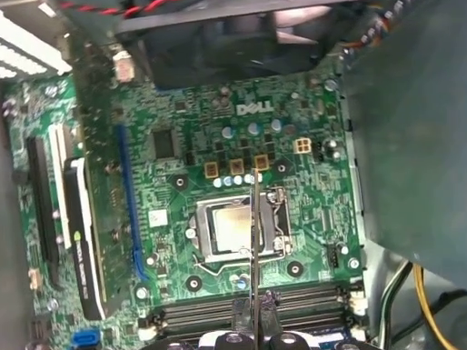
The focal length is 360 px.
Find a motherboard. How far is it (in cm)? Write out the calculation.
Pixel: (134, 179)
Opposite edges: (22, 215), (351, 185)
Apparent size = sqrt((351 - 22)**2 + (215 - 185)**2) = 330 px
True size ~ 24.4 cm
Distance = focal length * true size / apparent size = 360 * 24.4 / 330 = 26.6 cm
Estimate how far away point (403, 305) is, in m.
0.277
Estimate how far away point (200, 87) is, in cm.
26.5
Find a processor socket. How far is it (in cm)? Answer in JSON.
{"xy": [221, 220], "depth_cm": 26.0}
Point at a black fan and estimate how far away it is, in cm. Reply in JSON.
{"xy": [257, 25], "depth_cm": 15.0}
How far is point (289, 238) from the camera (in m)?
0.264
